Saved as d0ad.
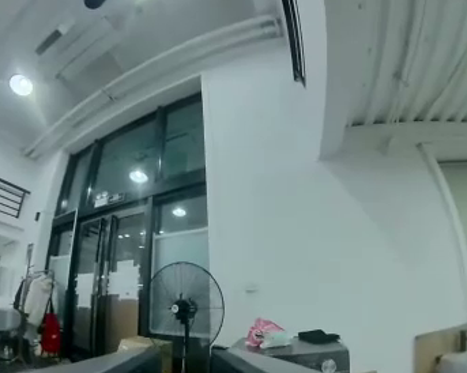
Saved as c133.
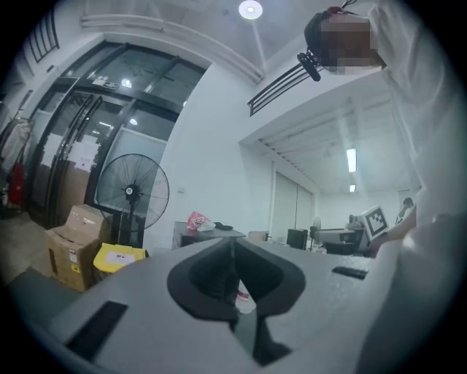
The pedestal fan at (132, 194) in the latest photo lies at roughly 0.9 m from the camera.
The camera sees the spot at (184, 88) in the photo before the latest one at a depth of 3.7 m.
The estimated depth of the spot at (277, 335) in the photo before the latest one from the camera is 0.9 m.
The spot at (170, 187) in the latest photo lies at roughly 1.4 m from the camera.
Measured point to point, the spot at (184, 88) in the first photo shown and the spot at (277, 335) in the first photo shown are 3.9 m apart.
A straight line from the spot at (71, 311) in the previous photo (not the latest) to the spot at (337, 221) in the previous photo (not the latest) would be 3.9 m long.
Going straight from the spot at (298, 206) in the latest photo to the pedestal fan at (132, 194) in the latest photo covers 4.8 m.
